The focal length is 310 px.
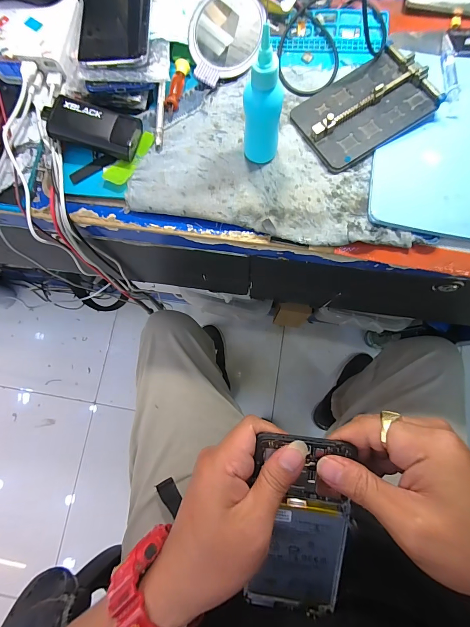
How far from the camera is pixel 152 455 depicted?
469 mm

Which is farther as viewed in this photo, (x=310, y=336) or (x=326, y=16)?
(x=310, y=336)

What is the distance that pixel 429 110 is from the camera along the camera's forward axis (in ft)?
1.037

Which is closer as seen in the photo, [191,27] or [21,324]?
[191,27]

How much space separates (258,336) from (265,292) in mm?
596

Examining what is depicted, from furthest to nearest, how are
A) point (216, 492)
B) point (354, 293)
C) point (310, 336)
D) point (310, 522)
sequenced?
point (310, 336) → point (354, 293) → point (310, 522) → point (216, 492)

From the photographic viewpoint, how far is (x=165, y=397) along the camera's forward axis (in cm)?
49.3

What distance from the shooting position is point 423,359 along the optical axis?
0.530m

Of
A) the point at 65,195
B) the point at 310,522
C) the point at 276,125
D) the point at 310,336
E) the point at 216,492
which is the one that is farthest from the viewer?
the point at 310,336

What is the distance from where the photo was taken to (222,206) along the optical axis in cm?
32.0

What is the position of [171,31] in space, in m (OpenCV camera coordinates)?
(-0.069, -0.309, 0.341)

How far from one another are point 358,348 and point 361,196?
2.717 ft

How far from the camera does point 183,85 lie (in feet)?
1.150

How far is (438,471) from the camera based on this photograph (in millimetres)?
180

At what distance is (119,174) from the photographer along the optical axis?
0.331m

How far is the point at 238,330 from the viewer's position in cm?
111.6

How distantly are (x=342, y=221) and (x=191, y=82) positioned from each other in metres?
0.234

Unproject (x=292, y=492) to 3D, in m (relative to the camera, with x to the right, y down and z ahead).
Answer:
(0.042, 0.133, 0.230)

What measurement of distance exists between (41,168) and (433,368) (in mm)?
629

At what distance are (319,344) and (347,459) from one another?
2.943 feet

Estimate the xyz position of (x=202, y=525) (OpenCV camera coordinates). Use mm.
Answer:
(-21, 134, 197)

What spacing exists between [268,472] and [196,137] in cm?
33.5

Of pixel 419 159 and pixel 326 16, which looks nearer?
pixel 419 159
